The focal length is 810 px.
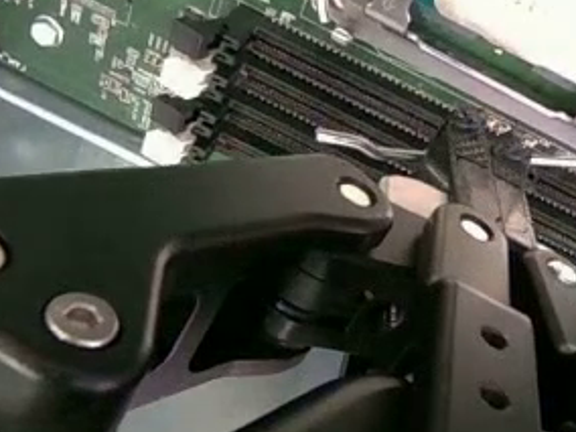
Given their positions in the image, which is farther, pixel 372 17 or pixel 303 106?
pixel 303 106

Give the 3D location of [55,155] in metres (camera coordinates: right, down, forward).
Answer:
(-0.055, -0.015, 0.203)

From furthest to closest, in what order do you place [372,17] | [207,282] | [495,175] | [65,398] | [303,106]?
[303,106]
[372,17]
[495,175]
[207,282]
[65,398]

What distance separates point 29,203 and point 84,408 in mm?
24

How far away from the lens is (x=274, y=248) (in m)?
0.100

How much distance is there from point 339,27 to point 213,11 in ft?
0.100

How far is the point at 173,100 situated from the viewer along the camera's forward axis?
7.22 inches

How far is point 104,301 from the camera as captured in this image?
3.03 inches

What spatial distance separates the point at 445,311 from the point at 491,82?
0.290 ft

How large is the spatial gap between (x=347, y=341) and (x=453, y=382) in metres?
0.032

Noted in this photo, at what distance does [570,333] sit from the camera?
105 millimetres

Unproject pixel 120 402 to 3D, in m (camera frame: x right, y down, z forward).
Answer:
(-0.014, 0.016, 0.073)

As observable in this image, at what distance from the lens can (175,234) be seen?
0.293 ft

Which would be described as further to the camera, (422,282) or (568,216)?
(568,216)

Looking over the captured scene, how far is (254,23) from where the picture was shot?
17.9cm

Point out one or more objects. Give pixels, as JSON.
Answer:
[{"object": "thin wire locking lever", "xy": [343, 138]}]

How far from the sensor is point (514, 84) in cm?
16.4

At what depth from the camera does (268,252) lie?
0.099 metres
